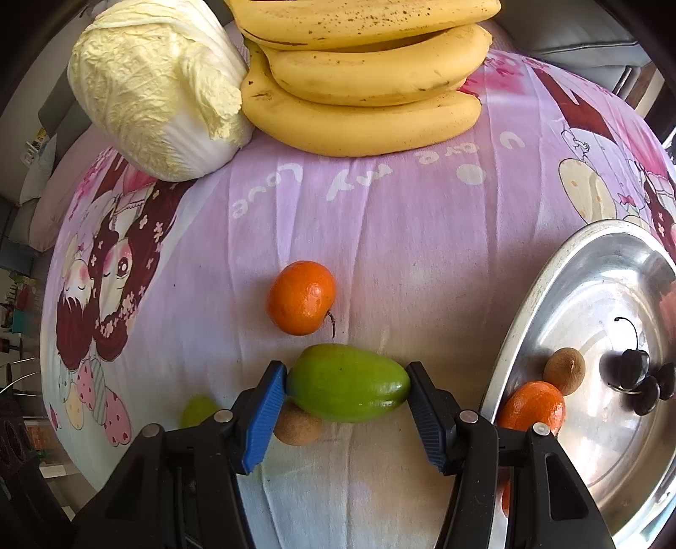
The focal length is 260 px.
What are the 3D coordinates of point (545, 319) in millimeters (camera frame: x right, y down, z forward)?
(101, 11, 101)

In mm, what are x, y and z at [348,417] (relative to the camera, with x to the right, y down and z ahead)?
(2, 50, 101)

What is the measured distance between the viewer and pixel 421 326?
0.403 ft

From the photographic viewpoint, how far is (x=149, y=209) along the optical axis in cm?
18.6

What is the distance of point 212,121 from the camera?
9.6 cm

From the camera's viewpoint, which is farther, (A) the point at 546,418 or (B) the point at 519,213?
(B) the point at 519,213

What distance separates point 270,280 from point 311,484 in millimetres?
120

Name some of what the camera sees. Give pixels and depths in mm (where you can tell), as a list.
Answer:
- tan round fruit (298,425): 112 mm
- napa cabbage (156,85)
- steel plate (592,275)
- orange mandarin (302,302): 112 mm

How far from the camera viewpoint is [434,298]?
12.4 centimetres

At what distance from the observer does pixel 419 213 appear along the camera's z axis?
0.438 ft

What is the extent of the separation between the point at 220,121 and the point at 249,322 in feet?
0.363

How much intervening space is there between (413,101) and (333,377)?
16.0 cm

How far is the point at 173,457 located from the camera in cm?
5.9

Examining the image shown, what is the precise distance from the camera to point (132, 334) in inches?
6.45

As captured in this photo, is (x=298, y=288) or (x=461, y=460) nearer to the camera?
(x=461, y=460)

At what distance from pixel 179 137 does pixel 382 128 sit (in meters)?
0.125

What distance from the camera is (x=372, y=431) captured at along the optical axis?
0.389ft

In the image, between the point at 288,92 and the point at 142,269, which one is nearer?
the point at 288,92
